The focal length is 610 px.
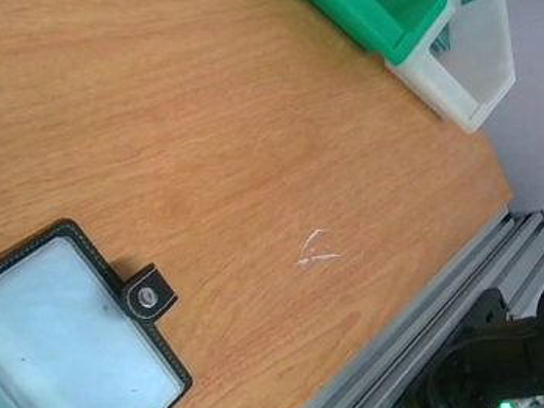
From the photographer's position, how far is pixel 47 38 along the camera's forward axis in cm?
33.0

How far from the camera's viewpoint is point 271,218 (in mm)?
400

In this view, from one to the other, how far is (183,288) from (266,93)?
0.555 ft

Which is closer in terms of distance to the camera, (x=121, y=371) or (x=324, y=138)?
(x=121, y=371)

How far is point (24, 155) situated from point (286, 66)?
227 millimetres

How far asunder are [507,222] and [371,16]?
30.6cm

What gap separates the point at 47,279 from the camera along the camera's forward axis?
10.88 inches

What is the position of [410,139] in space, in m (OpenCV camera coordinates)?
(0.129, -0.059, 0.565)

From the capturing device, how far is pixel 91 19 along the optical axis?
1.164 ft

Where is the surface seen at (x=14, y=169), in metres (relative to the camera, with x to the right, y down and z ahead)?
(-0.118, -0.015, 0.293)

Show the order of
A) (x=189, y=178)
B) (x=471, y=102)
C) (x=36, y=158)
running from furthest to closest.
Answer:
(x=471, y=102) → (x=189, y=178) → (x=36, y=158)

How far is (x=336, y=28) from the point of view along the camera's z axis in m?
0.536

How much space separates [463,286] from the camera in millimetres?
548

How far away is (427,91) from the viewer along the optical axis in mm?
567

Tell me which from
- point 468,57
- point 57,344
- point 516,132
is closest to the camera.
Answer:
point 57,344

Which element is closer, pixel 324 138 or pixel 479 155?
pixel 324 138

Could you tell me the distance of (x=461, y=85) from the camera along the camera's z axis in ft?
2.053

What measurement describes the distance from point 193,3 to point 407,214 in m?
0.241

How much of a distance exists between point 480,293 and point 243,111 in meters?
0.296

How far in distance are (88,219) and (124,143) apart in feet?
0.171

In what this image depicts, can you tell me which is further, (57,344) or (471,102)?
(471,102)

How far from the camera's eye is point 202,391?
31.9 centimetres

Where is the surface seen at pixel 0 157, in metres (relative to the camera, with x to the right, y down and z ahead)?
(-0.124, -0.021, 0.291)
